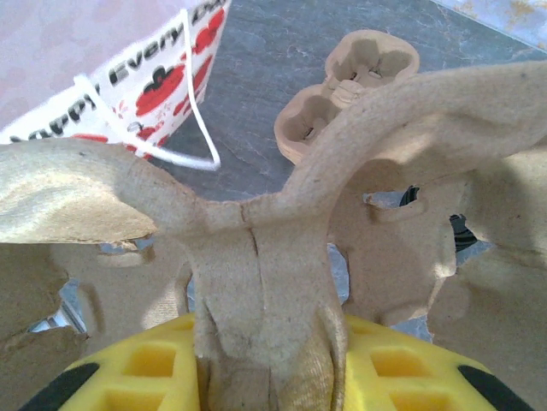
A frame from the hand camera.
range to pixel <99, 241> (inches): 3.8
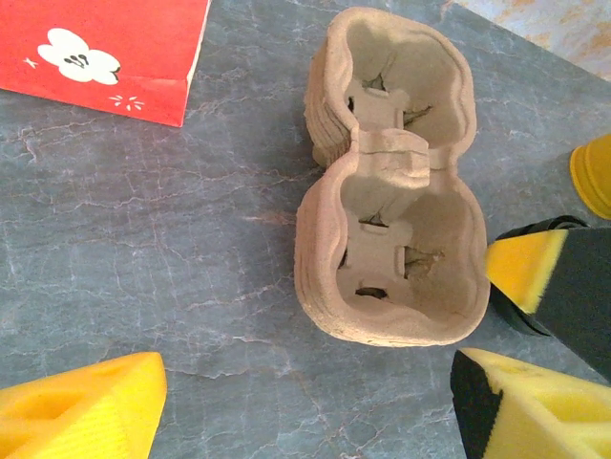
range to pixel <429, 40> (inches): 10.2
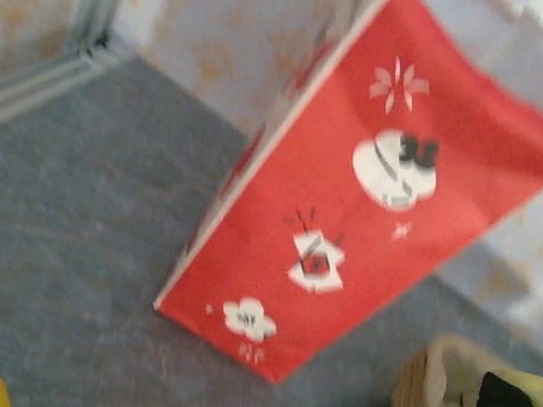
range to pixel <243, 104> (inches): 22.6
